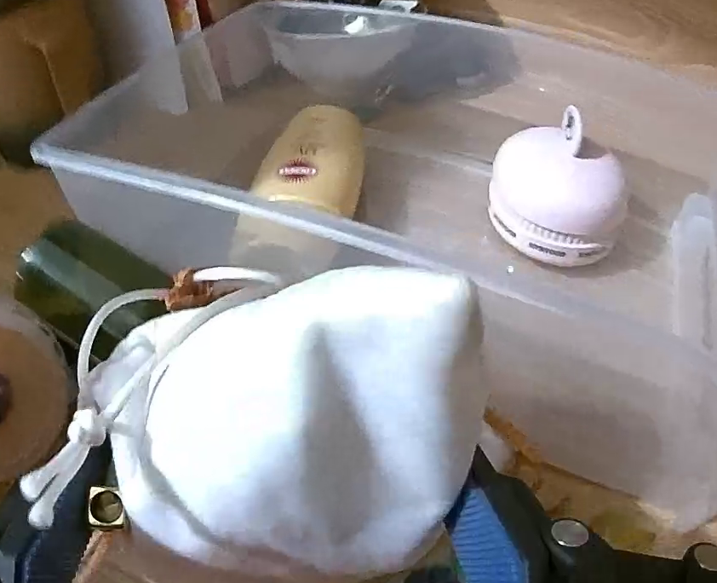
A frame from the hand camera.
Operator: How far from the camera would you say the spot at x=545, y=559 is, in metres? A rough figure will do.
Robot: Roughly 0.07 metres.
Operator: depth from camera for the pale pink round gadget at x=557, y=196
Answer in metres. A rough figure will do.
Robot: That's 0.19 metres.
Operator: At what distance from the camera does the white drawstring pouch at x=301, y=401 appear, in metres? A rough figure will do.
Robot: Its depth is about 0.08 metres.
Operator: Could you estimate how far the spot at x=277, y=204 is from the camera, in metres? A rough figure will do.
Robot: About 0.13 metres.
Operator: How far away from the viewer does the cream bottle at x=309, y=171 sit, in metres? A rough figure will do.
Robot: The camera is 0.21 metres from the cream bottle at x=309, y=171.
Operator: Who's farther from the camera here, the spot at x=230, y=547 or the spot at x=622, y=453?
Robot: The farther one is the spot at x=622, y=453.
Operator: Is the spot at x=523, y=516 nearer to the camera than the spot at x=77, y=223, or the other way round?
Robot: The spot at x=523, y=516.
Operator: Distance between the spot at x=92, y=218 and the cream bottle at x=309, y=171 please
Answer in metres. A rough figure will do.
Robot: About 0.09 metres.
